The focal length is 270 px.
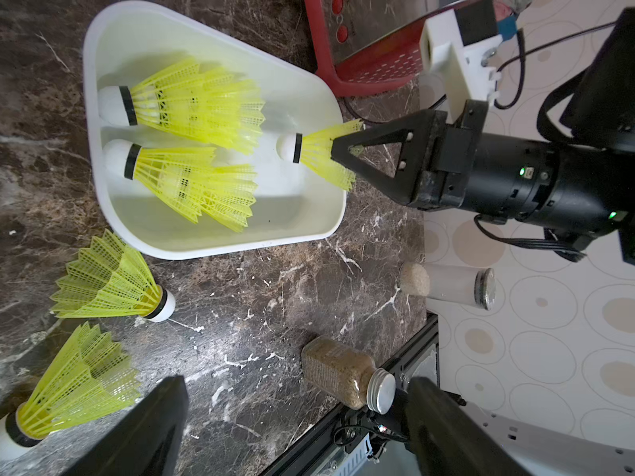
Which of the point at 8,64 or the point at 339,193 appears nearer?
the point at 8,64

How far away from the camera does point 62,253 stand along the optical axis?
0.182 m

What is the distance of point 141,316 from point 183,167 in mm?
128

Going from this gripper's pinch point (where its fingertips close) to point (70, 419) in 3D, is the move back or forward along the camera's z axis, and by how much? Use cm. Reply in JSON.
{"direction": "forward", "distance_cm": 6.5}

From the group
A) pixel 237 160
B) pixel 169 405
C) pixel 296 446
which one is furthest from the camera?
pixel 296 446

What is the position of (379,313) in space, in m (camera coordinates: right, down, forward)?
(0.116, 0.135, 0.522)

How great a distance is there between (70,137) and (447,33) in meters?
0.294

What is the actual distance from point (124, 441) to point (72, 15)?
0.901ft

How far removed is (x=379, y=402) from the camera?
0.984 feet

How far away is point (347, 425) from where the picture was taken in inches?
16.98

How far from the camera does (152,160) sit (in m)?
0.197

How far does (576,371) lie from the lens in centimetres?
57.5

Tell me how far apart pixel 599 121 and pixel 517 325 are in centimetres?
58.8

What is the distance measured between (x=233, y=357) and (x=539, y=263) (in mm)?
631

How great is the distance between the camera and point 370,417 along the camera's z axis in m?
0.475

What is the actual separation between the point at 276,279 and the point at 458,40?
27.5cm

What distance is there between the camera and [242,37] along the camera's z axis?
28.9 cm

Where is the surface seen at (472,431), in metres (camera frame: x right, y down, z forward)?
(0.039, 0.046, 0.072)

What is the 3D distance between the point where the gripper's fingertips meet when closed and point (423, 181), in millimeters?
153

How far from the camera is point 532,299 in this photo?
0.607 m

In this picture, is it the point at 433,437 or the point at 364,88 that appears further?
the point at 364,88

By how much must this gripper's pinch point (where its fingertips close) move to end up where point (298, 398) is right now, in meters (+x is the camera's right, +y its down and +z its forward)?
(-0.019, 0.157, 0.272)

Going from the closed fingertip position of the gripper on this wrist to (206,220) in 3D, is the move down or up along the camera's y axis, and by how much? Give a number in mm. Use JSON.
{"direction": "up", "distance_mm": 66}

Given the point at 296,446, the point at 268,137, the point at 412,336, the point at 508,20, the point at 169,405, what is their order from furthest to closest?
the point at 412,336 > the point at 296,446 > the point at 268,137 > the point at 508,20 > the point at 169,405

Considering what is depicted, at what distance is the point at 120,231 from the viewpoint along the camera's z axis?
0.156 m

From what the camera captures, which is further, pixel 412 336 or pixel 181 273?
pixel 412 336

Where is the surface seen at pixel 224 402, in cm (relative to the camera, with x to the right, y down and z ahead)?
(-10.2, 16.9, 28.4)
